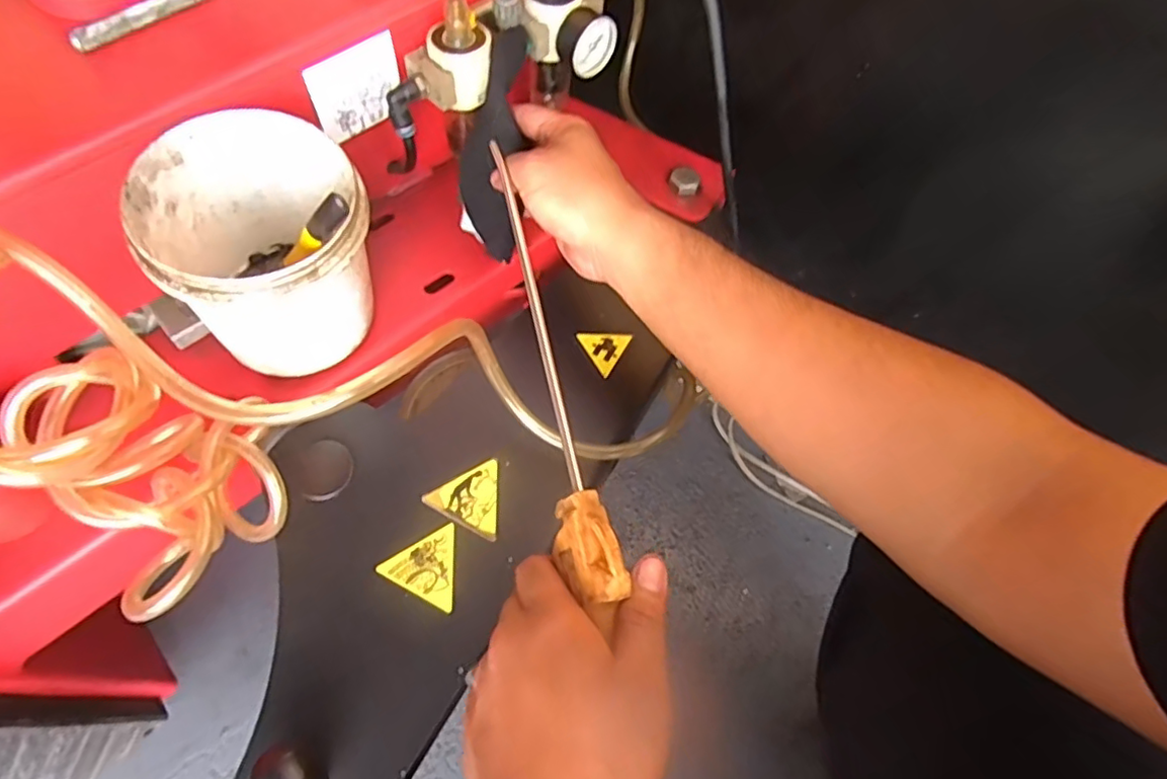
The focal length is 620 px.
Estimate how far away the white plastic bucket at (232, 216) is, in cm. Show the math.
Edges: (255, 108), (257, 372)
Actual span across the line of sight ~ 16.7 cm
Apparent span = sqrt((257 - 255)**2 + (372 - 108)**2) = 264 px
Depth = focal length * actual span / apparent span = 620 * 16.7 / 264 = 39.2 cm
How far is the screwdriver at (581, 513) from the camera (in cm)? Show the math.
Edges: (489, 141), (624, 600)
Actual span across the line of sight ~ 26.5 cm
Apparent span = sqrt((624 - 489)**2 + (600 - 141)**2) = 478 px
Depth = focal length * actual span / apparent span = 620 * 26.5 / 478 = 34.4 cm
